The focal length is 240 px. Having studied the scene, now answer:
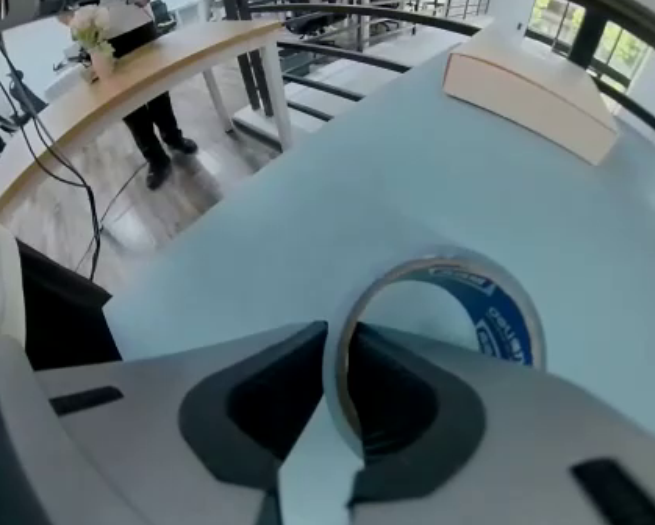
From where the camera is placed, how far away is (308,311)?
15.9 cm

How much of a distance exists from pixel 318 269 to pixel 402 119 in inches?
8.09

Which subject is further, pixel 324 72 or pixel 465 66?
pixel 324 72

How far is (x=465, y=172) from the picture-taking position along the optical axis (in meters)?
0.197

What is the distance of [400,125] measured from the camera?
23.1 cm

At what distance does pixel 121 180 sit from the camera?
1.352 meters

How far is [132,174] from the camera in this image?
136.7 centimetres

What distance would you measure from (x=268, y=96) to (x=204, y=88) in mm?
1172

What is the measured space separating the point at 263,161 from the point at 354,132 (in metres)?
1.250

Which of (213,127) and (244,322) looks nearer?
(244,322)

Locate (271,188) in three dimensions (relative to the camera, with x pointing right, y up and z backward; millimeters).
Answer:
(-53, 67, -207)

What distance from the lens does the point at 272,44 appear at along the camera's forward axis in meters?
0.625

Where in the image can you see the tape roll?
(499, 313)

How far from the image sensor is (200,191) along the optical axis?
1.258m

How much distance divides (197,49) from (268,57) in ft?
0.921

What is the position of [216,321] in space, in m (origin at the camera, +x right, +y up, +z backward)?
(-0.076, -0.042, -0.159)

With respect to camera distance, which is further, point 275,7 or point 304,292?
point 275,7

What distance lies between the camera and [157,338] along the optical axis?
153mm
